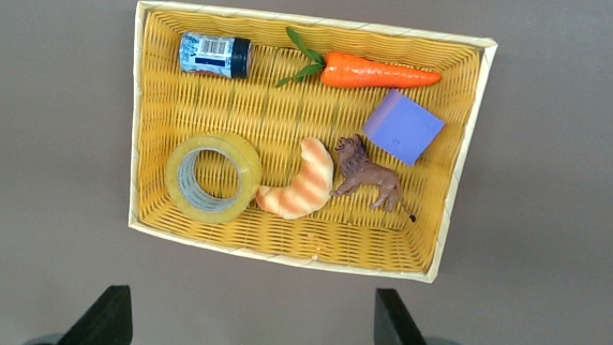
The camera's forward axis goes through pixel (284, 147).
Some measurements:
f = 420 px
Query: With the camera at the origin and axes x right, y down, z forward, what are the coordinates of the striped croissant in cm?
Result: [1.1, 6.8, 52.0]
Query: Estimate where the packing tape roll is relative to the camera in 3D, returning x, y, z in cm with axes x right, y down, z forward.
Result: [-11.5, 6.6, 52.0]
